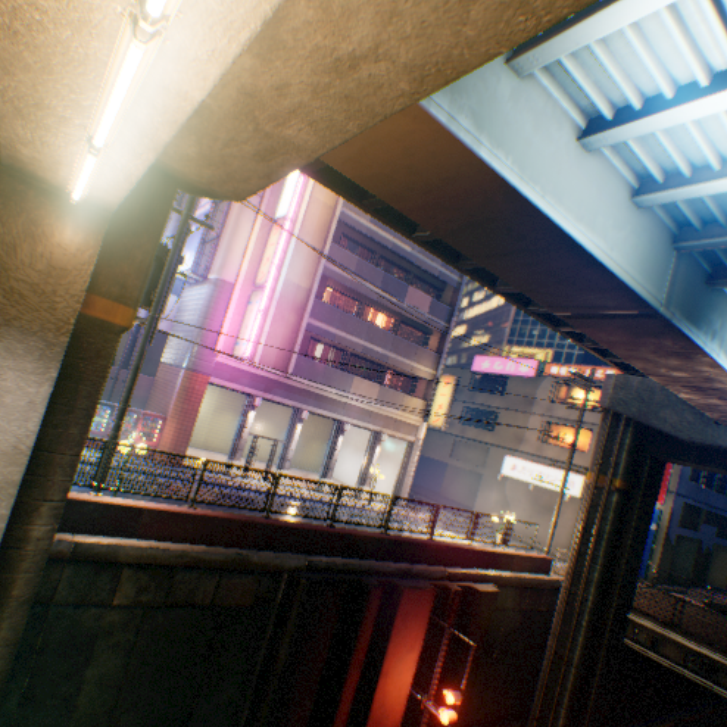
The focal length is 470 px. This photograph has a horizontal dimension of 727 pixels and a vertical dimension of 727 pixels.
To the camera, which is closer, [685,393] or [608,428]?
[685,393]

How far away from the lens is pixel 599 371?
3312cm

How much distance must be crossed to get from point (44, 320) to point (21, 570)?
4093mm

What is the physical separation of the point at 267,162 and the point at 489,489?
115 ft

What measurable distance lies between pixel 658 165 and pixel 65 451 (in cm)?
1057

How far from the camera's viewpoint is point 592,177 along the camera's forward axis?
7.49 metres

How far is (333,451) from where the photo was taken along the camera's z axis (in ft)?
87.6

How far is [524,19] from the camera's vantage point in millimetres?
3111

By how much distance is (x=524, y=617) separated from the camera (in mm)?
19963

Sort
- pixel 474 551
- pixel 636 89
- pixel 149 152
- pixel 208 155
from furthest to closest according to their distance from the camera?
pixel 474 551 > pixel 636 89 > pixel 208 155 > pixel 149 152

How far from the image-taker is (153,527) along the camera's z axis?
10.8 metres

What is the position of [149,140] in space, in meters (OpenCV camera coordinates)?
(-2.12, -2.19, 4.61)

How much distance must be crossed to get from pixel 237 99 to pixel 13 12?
6.08 ft

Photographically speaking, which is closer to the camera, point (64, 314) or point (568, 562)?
point (64, 314)

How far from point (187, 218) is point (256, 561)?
8.92m

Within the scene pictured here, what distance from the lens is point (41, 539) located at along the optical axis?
24.2 ft

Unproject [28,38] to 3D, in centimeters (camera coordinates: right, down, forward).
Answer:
(-256, -246, 353)

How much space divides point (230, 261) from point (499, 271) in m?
16.1

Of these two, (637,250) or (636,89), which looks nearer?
(636,89)

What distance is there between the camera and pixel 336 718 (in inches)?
519

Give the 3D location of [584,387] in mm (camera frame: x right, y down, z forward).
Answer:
(10282, 1181, 22703)

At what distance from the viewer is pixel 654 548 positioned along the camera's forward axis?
2973 cm

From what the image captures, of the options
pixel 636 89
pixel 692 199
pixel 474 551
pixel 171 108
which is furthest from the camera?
pixel 474 551
